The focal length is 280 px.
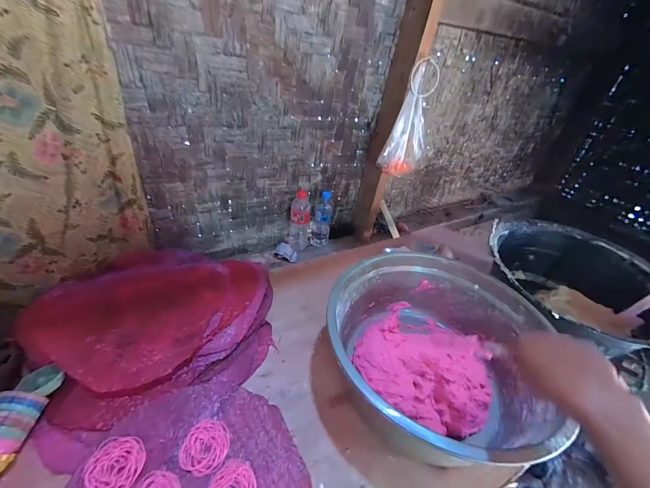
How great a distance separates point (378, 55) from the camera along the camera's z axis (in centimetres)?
82.1

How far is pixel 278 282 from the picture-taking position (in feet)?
2.60

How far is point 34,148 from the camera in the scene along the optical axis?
50.3 cm

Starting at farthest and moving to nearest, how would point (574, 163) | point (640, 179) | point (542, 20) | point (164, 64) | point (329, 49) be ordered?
point (574, 163)
point (640, 179)
point (542, 20)
point (329, 49)
point (164, 64)

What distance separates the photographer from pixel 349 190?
1.10m

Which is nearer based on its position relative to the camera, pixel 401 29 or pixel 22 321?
pixel 22 321

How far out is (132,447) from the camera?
1.491 feet

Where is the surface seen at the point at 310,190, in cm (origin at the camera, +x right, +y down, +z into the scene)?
(-5.2, -19.4, 101.4)

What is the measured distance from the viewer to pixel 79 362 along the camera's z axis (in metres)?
0.51

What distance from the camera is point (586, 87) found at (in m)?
1.62

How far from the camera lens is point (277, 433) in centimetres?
50.1

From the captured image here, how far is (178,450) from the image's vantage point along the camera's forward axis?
462 millimetres

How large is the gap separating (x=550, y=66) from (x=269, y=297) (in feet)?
5.06

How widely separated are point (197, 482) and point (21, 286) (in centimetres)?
57.2

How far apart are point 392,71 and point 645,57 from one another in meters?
1.62

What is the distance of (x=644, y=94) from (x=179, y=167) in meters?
2.27

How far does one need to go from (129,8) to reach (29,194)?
403 mm

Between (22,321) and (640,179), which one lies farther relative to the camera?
(640,179)

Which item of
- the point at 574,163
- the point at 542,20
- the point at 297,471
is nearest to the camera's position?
the point at 297,471

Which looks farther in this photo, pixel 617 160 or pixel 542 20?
pixel 617 160

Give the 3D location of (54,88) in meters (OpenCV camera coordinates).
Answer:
(-0.483, -0.277, 0.505)

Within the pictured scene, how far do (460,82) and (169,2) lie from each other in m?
0.94

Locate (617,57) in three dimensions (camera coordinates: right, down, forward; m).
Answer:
(1.571, -0.999, 1.517)
